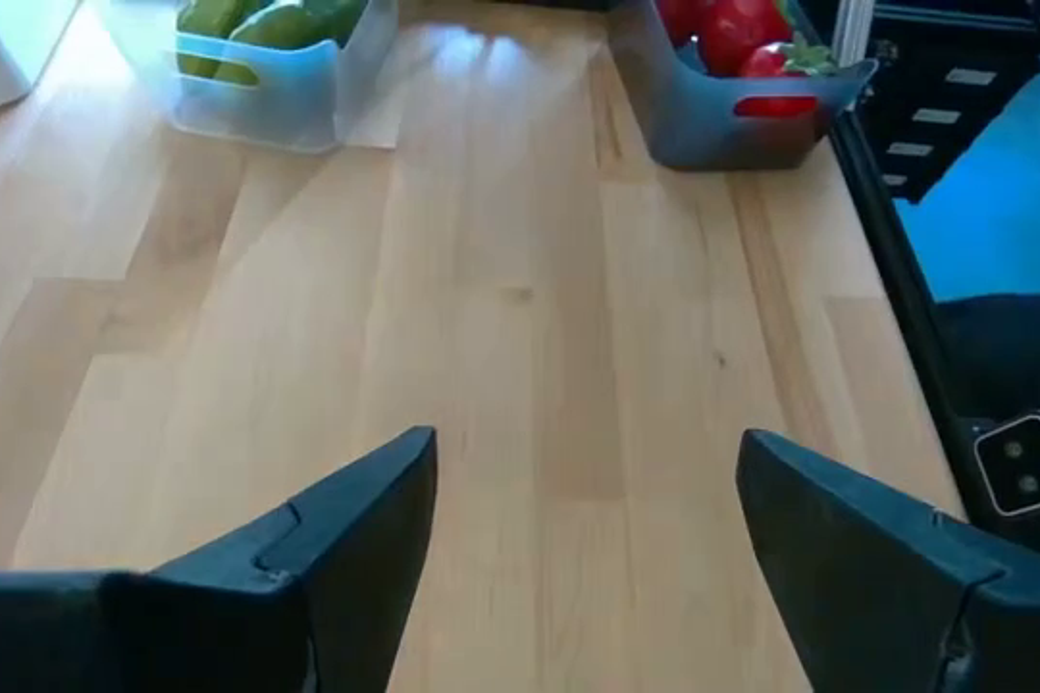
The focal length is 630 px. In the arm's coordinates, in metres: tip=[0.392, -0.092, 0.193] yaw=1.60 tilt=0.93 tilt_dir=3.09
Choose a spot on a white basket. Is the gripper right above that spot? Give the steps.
White basket: at (297, 114)
Going straight down, the gripper lands at: (509, 643)
Error right in the image ~ -0.141 m
Error up in the image ~ 0.294 m
Image right, in the arm's axes = (cos(yaw), sin(yaw)) = (cos(1.60), sin(1.60)) = (-0.029, 1.000)
Image up, in the arm's axes = (-sin(yaw), cos(yaw)) = (-1.000, -0.029)
Move = error right * image right + error up * image up = -0.141 * (-0.029, 1.000) + 0.294 * (-1.000, -0.029) = (-0.290, -0.150) m
Target = tip + move = (0.392, -0.092) + (-0.290, -0.150) = (0.102, -0.242) m
Distance to move = sqrt((-0.290)**2 + (-0.150)**2) = 0.326 m
Lined up (within 0.02 m)? 0.326 >= 0.02, so no
